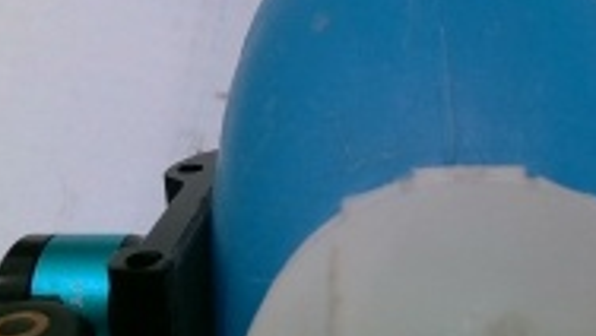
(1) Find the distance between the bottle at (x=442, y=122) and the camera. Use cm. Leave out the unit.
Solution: 7.5
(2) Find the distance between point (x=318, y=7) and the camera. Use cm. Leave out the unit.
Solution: 8.9
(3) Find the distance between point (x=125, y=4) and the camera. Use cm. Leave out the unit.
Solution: 36.6
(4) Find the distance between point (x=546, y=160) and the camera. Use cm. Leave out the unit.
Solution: 7.4
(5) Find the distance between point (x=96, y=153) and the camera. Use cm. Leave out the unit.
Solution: 37.1
